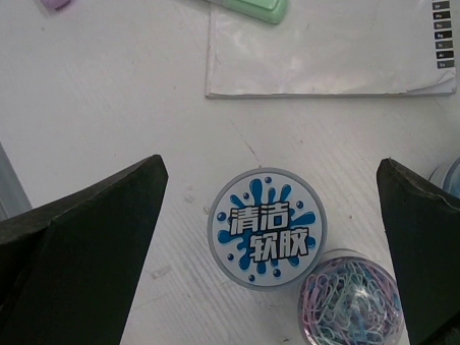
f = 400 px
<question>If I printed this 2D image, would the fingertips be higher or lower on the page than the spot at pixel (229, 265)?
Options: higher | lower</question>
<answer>higher</answer>
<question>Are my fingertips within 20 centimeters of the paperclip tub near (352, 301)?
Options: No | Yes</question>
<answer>Yes</answer>
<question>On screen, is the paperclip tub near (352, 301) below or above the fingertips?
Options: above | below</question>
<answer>below</answer>
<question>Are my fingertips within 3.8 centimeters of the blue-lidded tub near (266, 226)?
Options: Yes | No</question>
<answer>No</answer>
